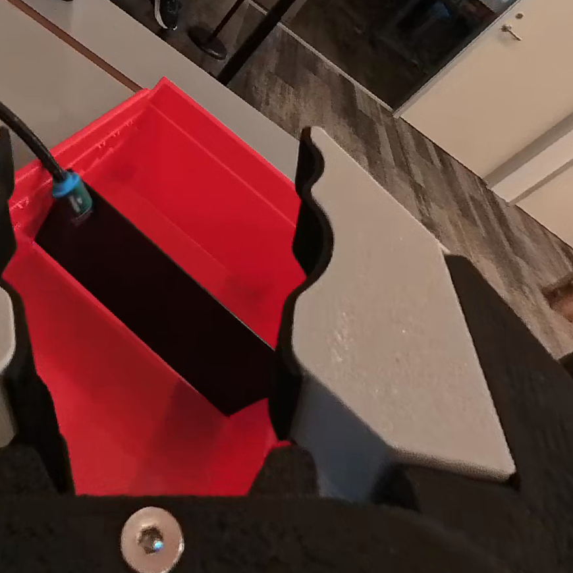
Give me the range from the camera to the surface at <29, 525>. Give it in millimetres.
53 millimetres
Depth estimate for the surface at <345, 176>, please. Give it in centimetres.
11.4 centimetres
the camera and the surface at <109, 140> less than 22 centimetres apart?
Nope
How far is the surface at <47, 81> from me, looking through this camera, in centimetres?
45.3 centimetres
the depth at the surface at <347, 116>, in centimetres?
344.7 centimetres
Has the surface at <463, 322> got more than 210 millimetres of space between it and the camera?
Nope
